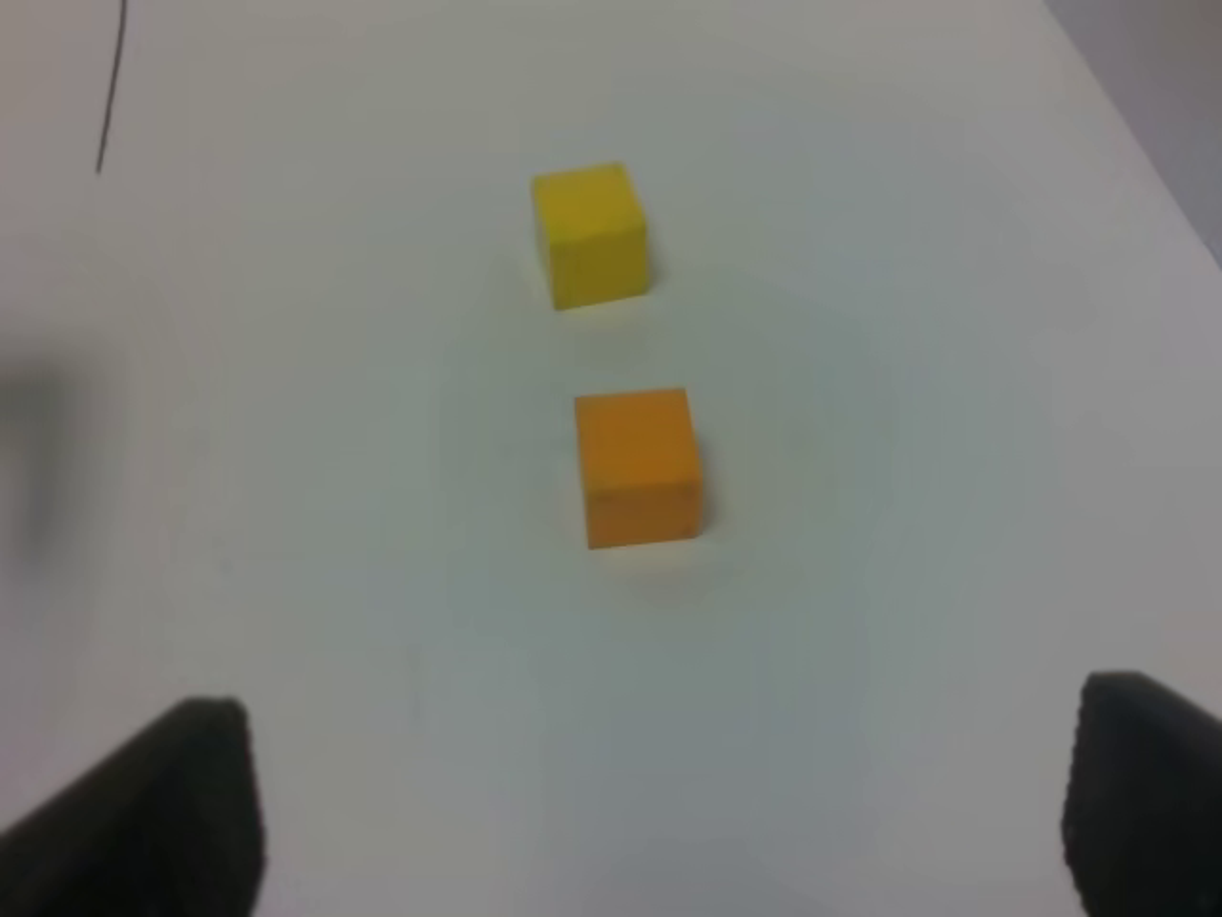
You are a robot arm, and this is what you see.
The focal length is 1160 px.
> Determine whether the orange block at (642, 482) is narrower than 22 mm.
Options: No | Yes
No
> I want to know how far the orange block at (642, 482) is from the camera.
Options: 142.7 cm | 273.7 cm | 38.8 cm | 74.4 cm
38.8 cm
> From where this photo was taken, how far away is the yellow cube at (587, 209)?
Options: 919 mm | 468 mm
468 mm
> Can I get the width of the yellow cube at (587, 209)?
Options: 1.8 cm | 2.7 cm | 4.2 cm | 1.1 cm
4.2 cm
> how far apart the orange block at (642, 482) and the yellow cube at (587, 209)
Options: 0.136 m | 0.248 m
0.136 m
